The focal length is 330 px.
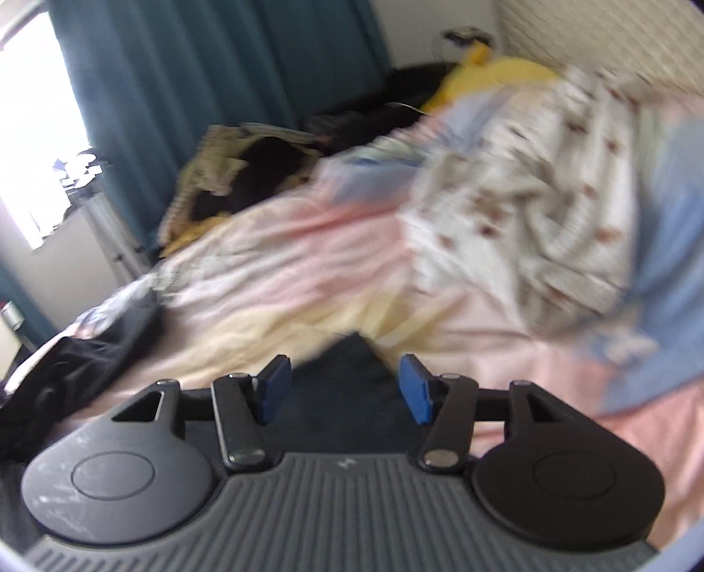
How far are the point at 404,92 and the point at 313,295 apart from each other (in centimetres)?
149.6

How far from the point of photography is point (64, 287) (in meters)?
1.448

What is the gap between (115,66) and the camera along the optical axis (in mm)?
1027

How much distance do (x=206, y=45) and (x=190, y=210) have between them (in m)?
0.856

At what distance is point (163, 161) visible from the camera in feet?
4.556

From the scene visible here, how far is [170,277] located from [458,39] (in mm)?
1358

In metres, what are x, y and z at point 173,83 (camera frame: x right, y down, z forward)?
(-0.845, -0.982, 1.217)

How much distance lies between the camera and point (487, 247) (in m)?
0.294

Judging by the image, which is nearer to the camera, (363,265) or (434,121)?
(363,265)

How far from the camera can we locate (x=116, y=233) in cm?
127.5

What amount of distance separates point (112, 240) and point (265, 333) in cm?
136.8

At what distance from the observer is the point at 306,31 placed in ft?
4.369

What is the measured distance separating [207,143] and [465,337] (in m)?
1.380

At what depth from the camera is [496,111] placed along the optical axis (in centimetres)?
48.3

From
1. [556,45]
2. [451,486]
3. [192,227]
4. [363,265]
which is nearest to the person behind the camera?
[451,486]

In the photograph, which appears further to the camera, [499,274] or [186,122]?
[186,122]

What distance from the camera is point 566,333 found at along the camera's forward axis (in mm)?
236

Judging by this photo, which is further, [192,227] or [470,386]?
[192,227]

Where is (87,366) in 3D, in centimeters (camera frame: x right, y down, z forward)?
(-43.6, 13.8, 41.4)

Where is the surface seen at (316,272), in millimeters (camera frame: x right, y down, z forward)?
(-41, -17, 454)

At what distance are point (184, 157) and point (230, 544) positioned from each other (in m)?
1.747

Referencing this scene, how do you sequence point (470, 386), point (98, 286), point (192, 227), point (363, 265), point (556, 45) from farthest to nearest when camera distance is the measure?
1. point (98, 286)
2. point (192, 227)
3. point (556, 45)
4. point (363, 265)
5. point (470, 386)

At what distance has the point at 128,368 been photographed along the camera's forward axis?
426 mm
